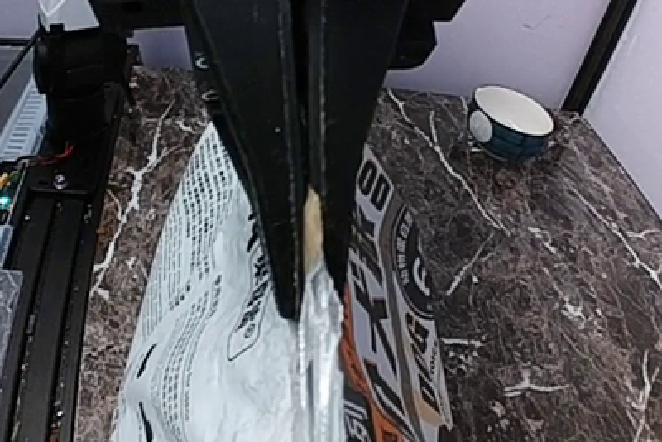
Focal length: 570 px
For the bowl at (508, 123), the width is 10.9 cm.
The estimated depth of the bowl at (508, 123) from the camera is 66.7 cm.
